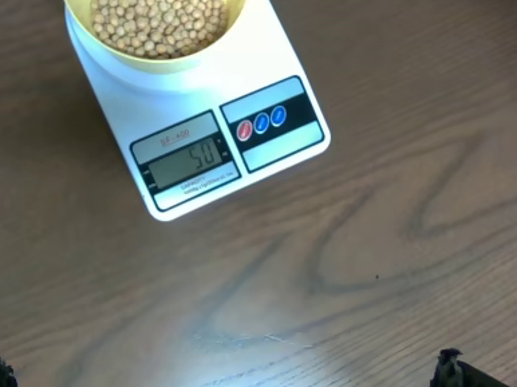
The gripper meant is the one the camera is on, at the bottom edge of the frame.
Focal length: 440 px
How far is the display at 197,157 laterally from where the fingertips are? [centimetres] 2.1 cm to the left
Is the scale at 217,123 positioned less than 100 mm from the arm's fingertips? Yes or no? no
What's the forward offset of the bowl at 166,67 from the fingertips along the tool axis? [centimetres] 22.7 cm
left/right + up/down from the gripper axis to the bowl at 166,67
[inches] 1.5 in to the left / 1.7 in up
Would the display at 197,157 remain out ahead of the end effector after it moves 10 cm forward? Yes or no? yes
